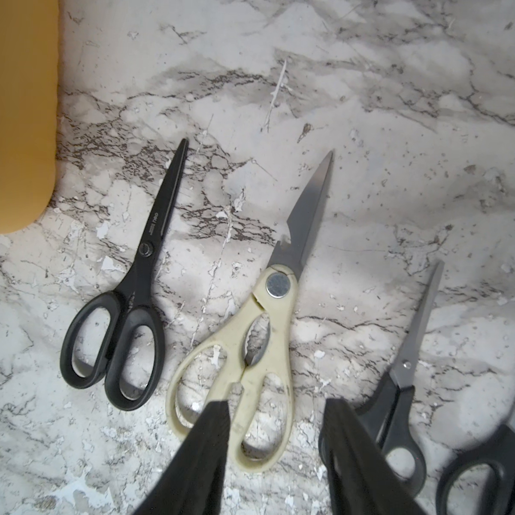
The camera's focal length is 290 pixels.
**Question:** Which way, and how far, should the hand shift sideways to be centered on the long black scissors located at (385, 412), in inches? Round it. Reply in plain English.
**Answer:** The arm's lateral step to align the jaws with the long black scissors located at (385, 412) is 3 in to the right.

**Question:** Moving forward 1.6 in along where it's aimed, does the hand stay short of the long black scissors located at (385, 412)?
**Answer:** Yep.

